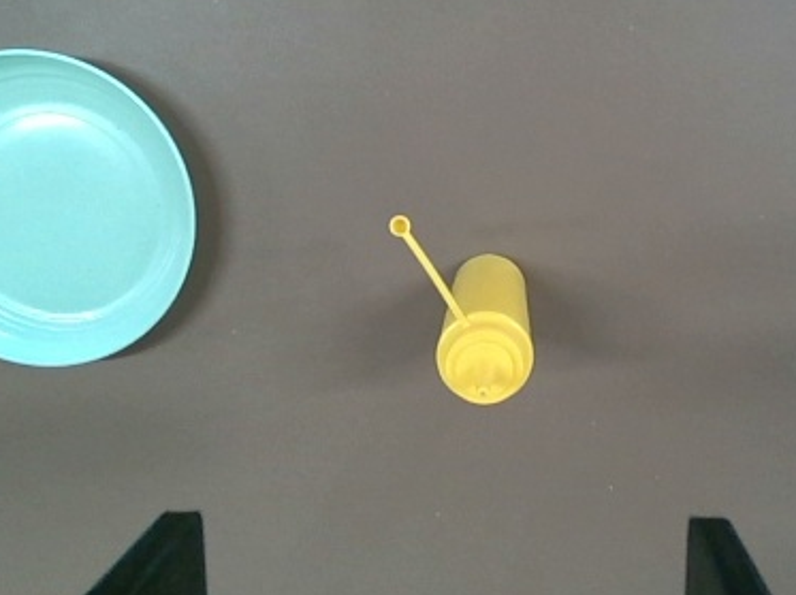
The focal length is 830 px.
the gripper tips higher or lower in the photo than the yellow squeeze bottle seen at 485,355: Lower
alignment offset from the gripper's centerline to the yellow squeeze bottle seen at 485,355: Right: 0.3 cm, down: 2.4 cm
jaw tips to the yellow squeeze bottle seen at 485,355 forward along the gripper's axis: 23.2 cm
